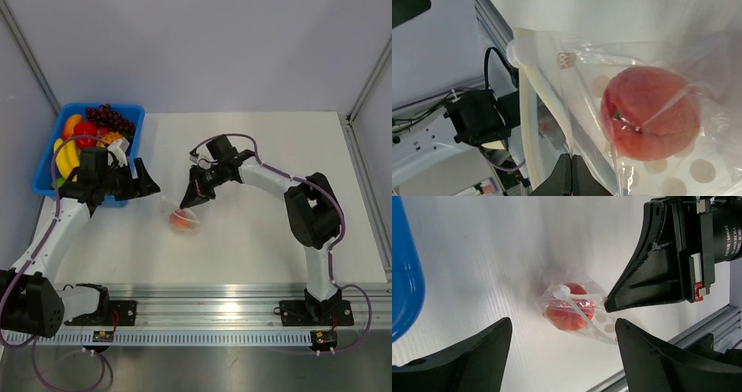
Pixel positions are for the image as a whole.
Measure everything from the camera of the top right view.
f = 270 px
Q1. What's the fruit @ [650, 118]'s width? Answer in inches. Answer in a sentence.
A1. A grasp on the fruit @ [650, 118] requires a jaw opening of about 2.4 in.

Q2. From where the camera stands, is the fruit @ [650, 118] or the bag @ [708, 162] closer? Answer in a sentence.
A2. Of the fruit @ [650, 118] and the bag @ [708, 162], the one in front from the camera's view is the fruit.

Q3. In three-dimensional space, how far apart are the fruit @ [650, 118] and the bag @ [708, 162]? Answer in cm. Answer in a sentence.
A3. distance from the fruit @ [650, 118] to the bag @ [708, 162] is roughly 8.9 cm

